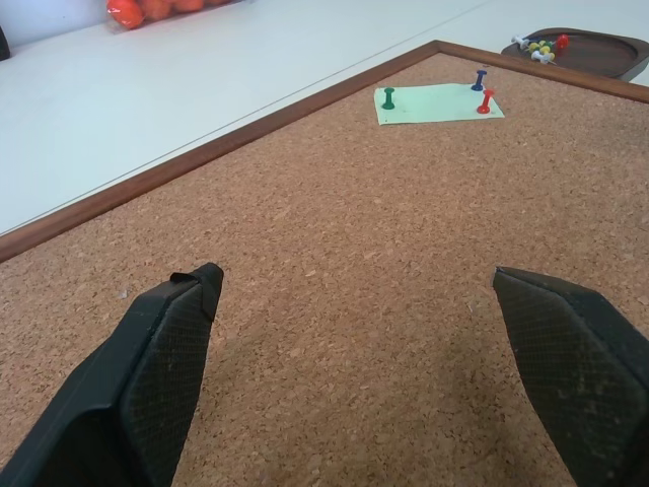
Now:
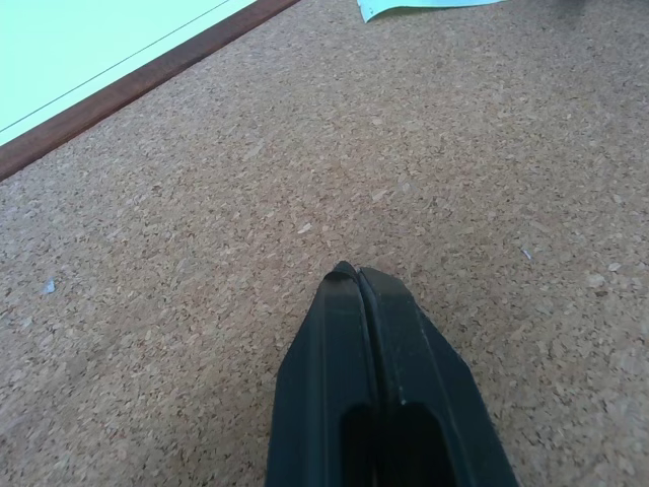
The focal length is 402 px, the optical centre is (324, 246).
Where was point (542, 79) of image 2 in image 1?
[509, 181]
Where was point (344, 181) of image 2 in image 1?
[345, 242]
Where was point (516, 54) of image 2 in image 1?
[493, 160]
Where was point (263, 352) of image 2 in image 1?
[267, 355]
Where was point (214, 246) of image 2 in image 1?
[243, 278]
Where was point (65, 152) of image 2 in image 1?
[144, 200]
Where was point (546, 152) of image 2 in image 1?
[500, 236]
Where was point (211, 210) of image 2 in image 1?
[245, 253]
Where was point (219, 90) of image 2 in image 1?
[263, 166]
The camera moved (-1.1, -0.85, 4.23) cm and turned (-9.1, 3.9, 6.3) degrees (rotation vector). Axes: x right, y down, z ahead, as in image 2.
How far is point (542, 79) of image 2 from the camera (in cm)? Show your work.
Same point in image 1: (509, 181)
Lens distortion: small
Corrected for the turn = (509, 181) rotated by (9.1, -3.9, -6.3) degrees = (472, 97)
Parallax in x = 472 - 542 = -70 px
Pixels from centre = 472 - 324 = 148 px
Depth = (focal length × move right - pixels from centre × move ahead) / parallax = (402 × (-1.1) - 148 × 4.23) / (-70) = (-442.2 - 626.04) / (-70) = -1068.24 / (-70) = 15.3 cm
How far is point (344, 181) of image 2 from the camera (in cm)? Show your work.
Same point in image 1: (345, 242)
Lens distortion: small
Corrected for the turn = (345, 242) rotated by (9.1, -3.9, -6.3) degrees = (314, 177)
Parallax in x = 314 - 344 = -30 px
Pixels from centre = 314 - 324 = -10 px
Depth = (focal length × move right - pixels from centre × move ahead) / parallax = (402 × (-1.1) - (-10) × 4.23) / (-30) = (-442.2 - (-42.3)) / (-30) = -399.9 / (-30) = 13.3 cm
